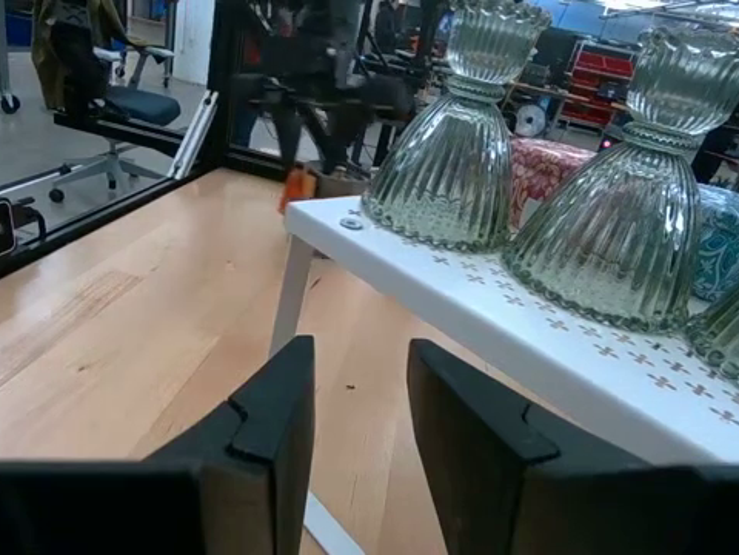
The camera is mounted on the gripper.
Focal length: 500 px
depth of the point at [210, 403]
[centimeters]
approx. 30.8cm
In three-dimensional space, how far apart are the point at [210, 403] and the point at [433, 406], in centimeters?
approx. 25.4cm
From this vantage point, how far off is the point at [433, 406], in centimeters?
approx. 8.8cm
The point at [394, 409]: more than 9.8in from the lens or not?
yes
